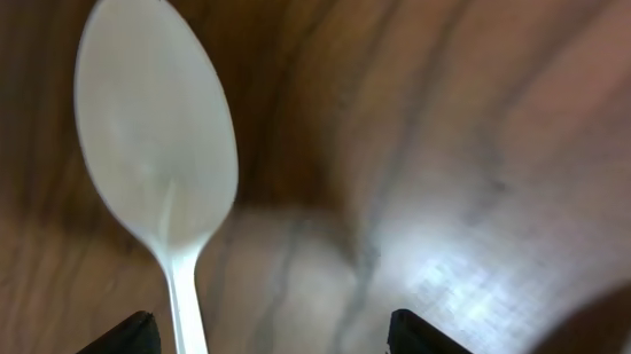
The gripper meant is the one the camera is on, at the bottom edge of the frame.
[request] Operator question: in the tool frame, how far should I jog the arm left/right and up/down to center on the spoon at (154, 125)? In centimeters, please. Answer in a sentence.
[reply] Aligning the claw with the spoon at (154, 125) in the gripper's frame takes 2.8 centimeters to the left and 5.0 centimeters up.
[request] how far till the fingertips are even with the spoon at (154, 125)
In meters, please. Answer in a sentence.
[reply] The approach depth from the fingertips to the spoon at (154, 125) is about 0.021 meters.
